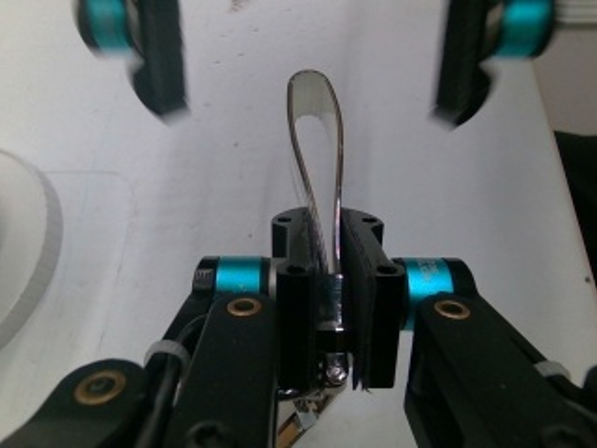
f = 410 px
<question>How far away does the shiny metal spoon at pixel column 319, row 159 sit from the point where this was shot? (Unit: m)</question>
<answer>Estimated at 0.259 metres.</answer>
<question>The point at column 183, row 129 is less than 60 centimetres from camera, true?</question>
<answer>Yep.</answer>
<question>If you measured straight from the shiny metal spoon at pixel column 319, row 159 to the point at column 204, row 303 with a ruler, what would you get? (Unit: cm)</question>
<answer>Just about 19.0 centimetres.</answer>
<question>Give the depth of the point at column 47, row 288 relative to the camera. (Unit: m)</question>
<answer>Roughly 0.244 metres.</answer>
